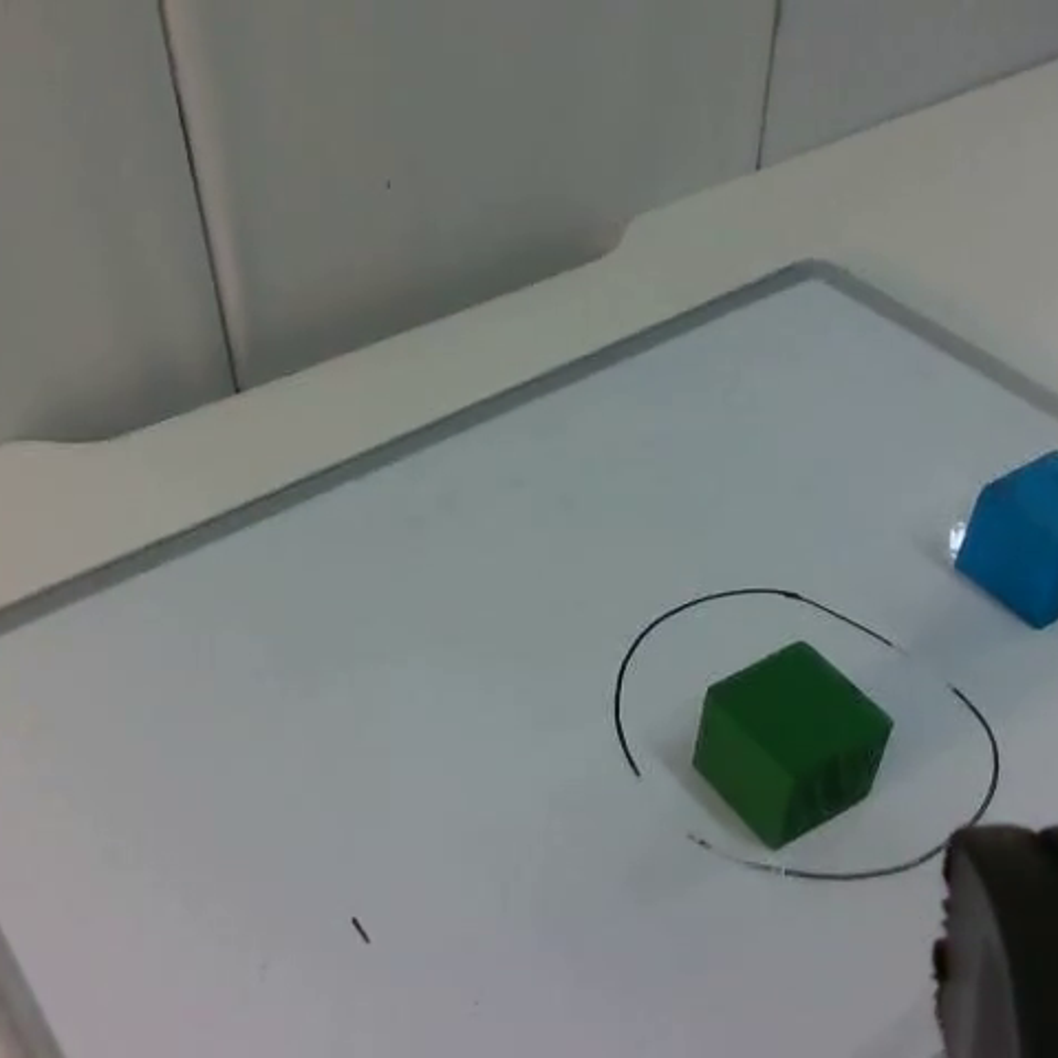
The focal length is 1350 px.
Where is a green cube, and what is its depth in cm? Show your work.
Position in the image: (792, 739)
Edges: (732, 677), (850, 805)
Apparent size = √((850 - 732)² + (805 - 677)²) = 174 px
Actual size ≈ 6.9 cm
Depth = focal length · actual size / apparent size = 1350 · 6.9 / 174 = 53.5 cm
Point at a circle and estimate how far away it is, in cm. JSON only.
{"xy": [940, 776], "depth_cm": 53.9}
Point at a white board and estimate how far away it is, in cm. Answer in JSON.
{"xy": [287, 787], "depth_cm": 53.7}
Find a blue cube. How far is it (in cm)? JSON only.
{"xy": [1052, 530], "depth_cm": 57.1}
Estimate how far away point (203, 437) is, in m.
0.71
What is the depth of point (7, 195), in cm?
63.7
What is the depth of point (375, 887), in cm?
50.4
